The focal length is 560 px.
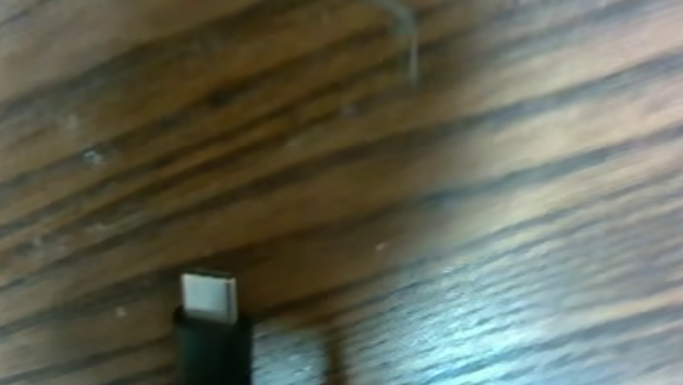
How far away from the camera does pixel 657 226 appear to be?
8.8 cm

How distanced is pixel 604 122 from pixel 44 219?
0.261 feet

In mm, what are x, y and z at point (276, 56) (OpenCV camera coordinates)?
(-9, -18, 74)

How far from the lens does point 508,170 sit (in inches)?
3.25

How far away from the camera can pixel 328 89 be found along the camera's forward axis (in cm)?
7.6

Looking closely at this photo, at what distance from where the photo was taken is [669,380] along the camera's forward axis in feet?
0.320

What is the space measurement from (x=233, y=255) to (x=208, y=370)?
0.061 ft

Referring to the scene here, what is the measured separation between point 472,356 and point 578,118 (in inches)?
1.55

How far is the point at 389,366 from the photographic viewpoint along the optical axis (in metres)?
0.091

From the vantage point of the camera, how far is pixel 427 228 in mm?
84

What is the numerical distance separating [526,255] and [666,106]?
0.088 ft

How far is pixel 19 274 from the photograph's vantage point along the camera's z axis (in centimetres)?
8.0

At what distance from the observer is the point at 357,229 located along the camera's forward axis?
0.083 m

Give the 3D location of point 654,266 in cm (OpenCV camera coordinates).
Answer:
(4.6, 1.1, 9.0)

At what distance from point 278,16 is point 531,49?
33 millimetres

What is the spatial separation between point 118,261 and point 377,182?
40 millimetres

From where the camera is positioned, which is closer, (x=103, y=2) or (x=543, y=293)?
(x=103, y=2)

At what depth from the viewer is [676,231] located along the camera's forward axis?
8.8 centimetres

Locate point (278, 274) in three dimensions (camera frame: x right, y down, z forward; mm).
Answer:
(-10, 12, 84)
